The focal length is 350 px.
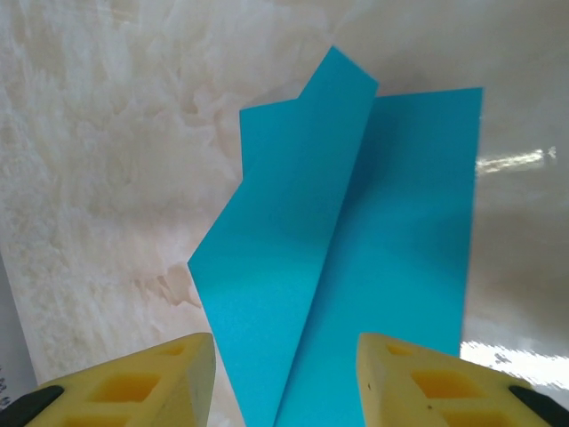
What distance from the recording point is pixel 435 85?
10.1 cm

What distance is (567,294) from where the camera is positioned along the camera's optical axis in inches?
3.58

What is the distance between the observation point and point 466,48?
0.094m

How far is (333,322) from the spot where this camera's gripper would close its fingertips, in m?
0.052

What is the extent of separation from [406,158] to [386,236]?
27mm

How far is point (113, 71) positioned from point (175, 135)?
0.229ft

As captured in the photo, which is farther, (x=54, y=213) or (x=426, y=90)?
(x=54, y=213)

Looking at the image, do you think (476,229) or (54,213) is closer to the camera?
(476,229)

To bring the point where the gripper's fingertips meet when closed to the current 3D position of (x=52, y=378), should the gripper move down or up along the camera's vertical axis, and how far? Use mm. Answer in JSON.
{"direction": "down", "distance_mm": 187}

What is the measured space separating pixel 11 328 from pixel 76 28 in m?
0.525

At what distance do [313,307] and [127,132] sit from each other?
157 mm

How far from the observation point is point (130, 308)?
267 mm

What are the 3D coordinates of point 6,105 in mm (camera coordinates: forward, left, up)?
(352, 283, 114)

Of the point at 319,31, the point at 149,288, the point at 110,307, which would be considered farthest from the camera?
the point at 110,307

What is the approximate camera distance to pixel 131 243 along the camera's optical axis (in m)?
0.243

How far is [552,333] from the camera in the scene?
0.311 feet

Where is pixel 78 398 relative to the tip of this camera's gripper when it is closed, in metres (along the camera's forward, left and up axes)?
(-0.032, 0.037, 0.003)

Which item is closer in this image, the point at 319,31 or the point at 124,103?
the point at 319,31

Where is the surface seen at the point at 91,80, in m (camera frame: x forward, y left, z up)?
(0.230, 0.129, 0.091)

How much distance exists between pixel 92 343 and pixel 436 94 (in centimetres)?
36.9

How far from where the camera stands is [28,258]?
0.429 metres

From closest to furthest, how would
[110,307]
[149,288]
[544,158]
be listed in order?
[544,158], [149,288], [110,307]

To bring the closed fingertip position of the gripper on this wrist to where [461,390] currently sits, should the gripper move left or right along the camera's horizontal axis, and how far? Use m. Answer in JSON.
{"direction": "right", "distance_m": 0.034}

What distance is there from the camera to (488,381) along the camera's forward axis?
0.065 metres

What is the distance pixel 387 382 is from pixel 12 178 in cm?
47.1

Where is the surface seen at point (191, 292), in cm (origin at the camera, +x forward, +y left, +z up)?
(20.6, 5.5, -4.4)

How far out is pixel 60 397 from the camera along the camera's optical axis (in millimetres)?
61
